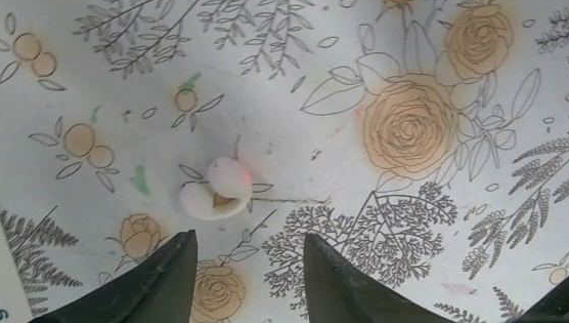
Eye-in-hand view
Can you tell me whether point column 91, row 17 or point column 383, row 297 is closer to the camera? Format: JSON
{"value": "point column 383, row 297"}
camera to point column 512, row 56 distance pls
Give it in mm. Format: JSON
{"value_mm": 180}
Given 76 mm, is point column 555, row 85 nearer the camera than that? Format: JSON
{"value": false}
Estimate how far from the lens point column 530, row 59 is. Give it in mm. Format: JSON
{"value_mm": 182}
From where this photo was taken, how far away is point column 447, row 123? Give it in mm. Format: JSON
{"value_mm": 182}
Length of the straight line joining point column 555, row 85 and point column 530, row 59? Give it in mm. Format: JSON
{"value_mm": 16}
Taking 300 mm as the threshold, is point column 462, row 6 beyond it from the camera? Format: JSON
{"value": false}
